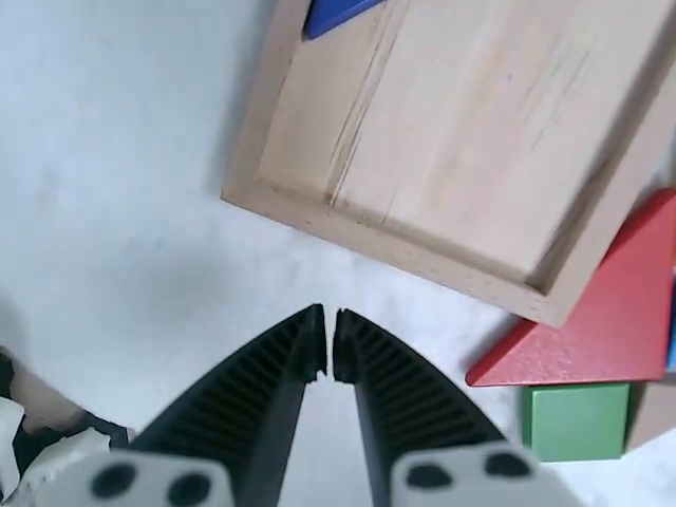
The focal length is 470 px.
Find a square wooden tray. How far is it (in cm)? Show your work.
Position in the image: (475, 138)
Endpoints: (261, 61), (653, 174)
Size in the image = √((653 - 261)² + (174 - 61)²) = 408 px
Actual size ≈ 13.0 cm
Depth = focal length × actual size / size in the image = 470 × 13.0 / 408 = 15.0 cm
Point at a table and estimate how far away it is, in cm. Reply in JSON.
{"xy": [107, 158], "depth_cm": 16.3}
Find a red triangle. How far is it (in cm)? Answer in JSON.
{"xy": [602, 329], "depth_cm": 16.8}
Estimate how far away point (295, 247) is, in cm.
17.1
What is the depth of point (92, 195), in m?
0.168
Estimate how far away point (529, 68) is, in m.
0.149
